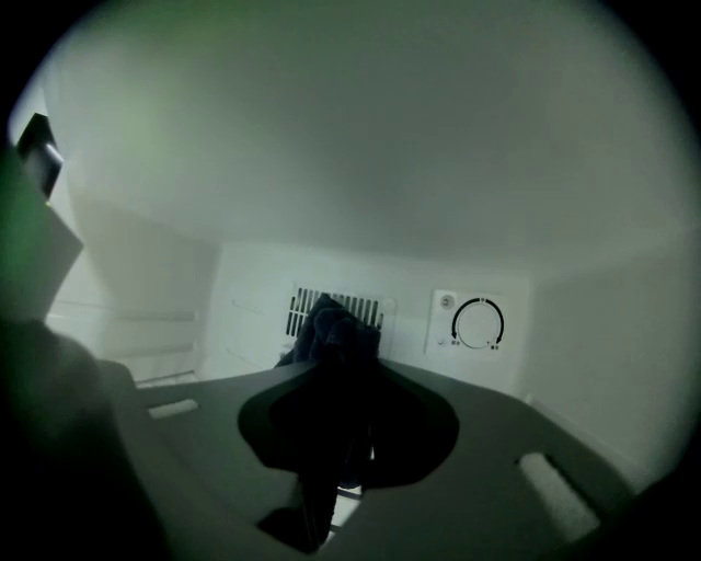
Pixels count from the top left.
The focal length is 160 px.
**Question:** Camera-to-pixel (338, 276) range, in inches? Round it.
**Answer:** 6

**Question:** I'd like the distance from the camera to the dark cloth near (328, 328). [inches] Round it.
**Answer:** 4

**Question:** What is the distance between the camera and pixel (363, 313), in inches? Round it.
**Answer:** 5

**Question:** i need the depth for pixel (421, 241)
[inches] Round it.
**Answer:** 4

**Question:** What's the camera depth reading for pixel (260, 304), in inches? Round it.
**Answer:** 6

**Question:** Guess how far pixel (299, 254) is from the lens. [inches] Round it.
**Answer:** 6

